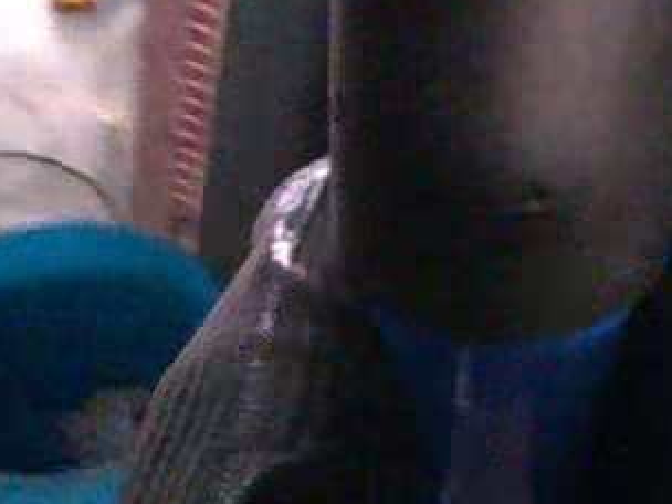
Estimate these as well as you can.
Operator: Check: pixel (328,374) nearer than 10cm to camera? Return a boolean.
Robot: True
Operator: Check: the blue handle seen at (498,494) nearer than 10cm to camera? Return a boolean.
Robot: True
Operator: Check: pixel (91,273) nearer than 44cm to camera? Return a boolean.
Robot: False
Operator: Check: pixel (206,392) nearer than 10cm to camera? Return a boolean.
Robot: True
Operator: Check: pixel (281,337) nearer than 2.8cm to camera? Return a boolean.
Robot: False
